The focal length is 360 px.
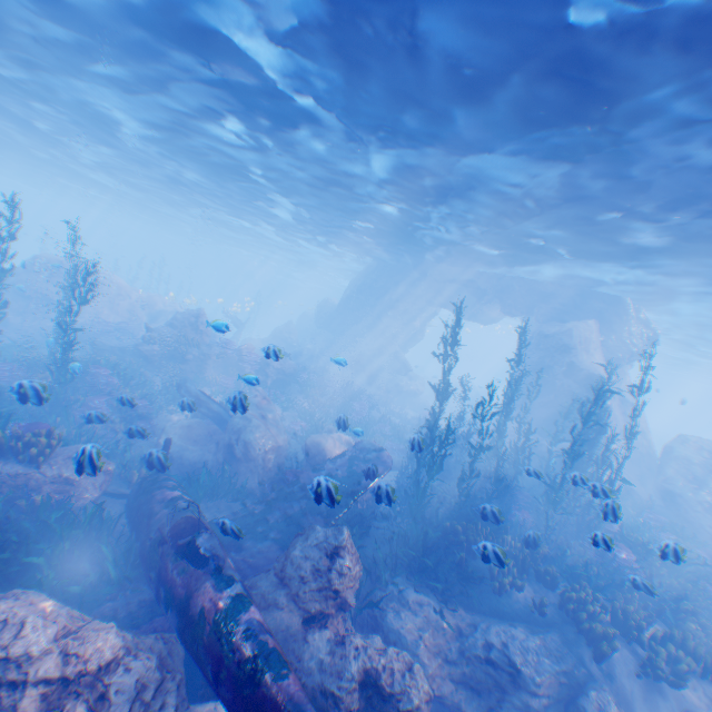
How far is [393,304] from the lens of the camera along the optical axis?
3116 cm

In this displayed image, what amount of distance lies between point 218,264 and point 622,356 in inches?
2520

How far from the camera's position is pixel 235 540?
28.8ft

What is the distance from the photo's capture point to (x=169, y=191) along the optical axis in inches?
1148

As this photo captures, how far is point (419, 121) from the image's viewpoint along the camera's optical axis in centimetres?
1059

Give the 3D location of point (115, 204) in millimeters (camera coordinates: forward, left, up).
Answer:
(44438, 30065, 18955)

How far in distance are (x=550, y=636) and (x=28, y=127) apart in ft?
117

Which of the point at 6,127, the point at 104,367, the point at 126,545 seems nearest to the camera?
the point at 126,545

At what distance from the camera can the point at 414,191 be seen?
1567 centimetres

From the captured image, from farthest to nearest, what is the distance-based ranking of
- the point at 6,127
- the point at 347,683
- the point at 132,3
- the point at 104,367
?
1. the point at 6,127
2. the point at 104,367
3. the point at 132,3
4. the point at 347,683

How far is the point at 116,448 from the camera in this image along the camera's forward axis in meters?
12.8

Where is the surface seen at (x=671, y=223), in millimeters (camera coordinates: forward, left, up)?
(12266, -10867, 4580)

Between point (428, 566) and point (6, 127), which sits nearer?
point (428, 566)

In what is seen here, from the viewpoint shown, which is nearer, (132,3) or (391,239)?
(132,3)

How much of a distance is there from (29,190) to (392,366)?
65.0 metres

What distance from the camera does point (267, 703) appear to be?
4.12 meters

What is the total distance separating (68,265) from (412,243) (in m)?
23.5

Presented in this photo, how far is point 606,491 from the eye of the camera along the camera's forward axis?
331 inches

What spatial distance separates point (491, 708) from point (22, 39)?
2405cm

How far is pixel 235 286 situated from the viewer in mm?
63812

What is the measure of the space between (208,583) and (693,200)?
1578 centimetres

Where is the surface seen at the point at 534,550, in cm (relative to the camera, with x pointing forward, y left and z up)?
(1121, -562, -611)
